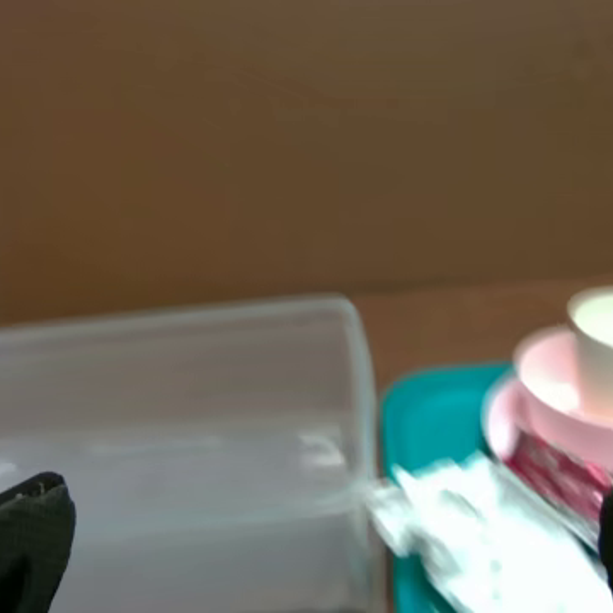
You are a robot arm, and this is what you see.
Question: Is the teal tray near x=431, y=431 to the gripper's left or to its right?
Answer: From what I can see, right.

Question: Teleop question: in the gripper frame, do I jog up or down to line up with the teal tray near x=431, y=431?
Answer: The gripper should go down.

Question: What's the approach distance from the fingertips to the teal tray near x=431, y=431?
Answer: 24.5 centimetres forward.

